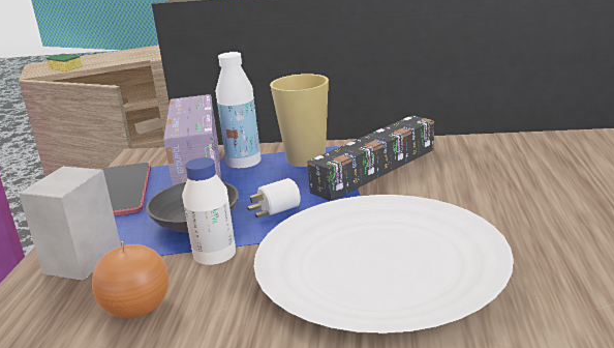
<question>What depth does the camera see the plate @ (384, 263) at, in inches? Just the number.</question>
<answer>25.1</answer>
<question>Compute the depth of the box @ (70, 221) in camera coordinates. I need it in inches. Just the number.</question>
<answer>25.0</answer>
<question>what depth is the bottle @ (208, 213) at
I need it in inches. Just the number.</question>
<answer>25.4</answer>
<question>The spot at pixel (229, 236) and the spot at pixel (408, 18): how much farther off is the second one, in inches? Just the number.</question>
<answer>19.2</answer>
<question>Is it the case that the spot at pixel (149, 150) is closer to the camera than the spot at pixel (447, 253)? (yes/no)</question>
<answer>no</answer>
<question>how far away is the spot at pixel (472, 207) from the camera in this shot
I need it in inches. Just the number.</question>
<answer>29.1</answer>
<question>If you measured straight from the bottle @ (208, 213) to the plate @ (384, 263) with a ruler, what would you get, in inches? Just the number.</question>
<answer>7.3</answer>
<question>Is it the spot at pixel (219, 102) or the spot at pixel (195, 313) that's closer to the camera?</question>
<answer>spot at pixel (195, 313)</answer>
